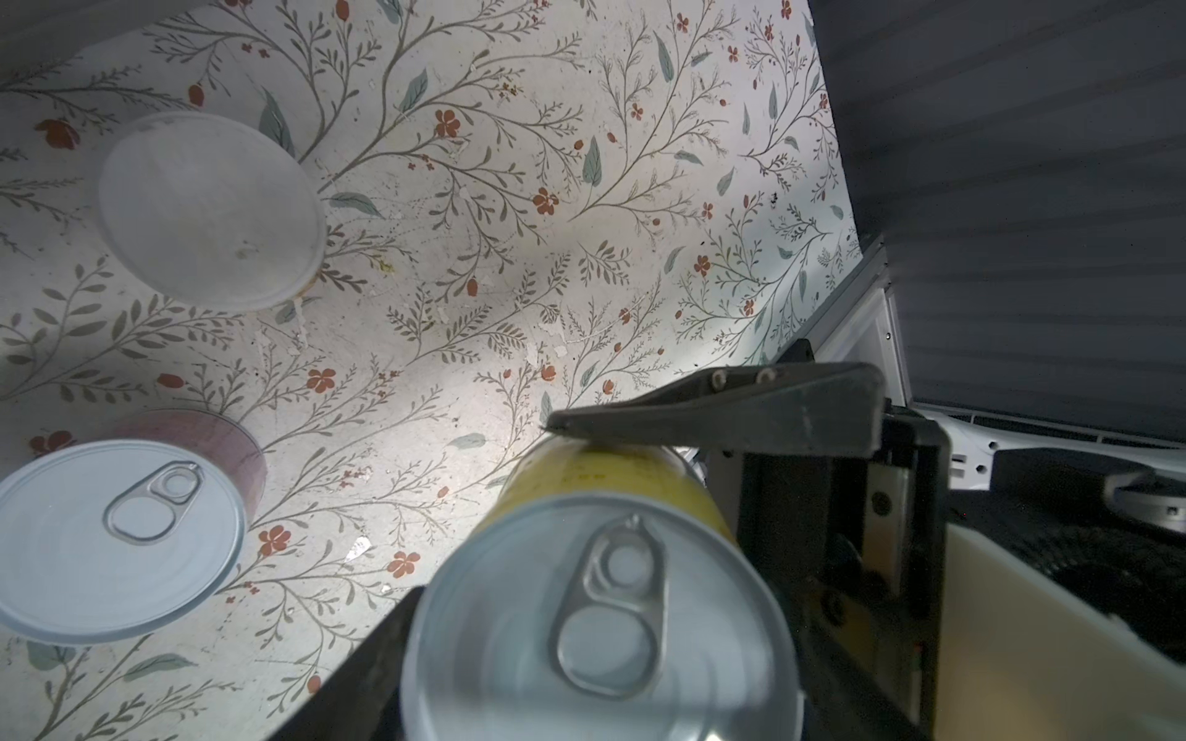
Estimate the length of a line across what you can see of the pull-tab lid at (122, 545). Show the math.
True span: about 7.4 cm
Edges: (122, 440), (122, 638)
Span in pixels = 638 - 440 = 198 px
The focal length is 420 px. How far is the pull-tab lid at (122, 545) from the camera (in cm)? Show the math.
Depth = focal length * true span / span in pixels = 420 * 7.4 / 198 = 15.7 cm
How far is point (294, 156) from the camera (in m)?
0.222
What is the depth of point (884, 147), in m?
0.506
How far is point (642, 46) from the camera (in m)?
0.328
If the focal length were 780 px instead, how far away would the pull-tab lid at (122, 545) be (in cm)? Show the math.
Depth = focal length * true span / span in pixels = 780 * 7.4 / 198 = 29.2 cm
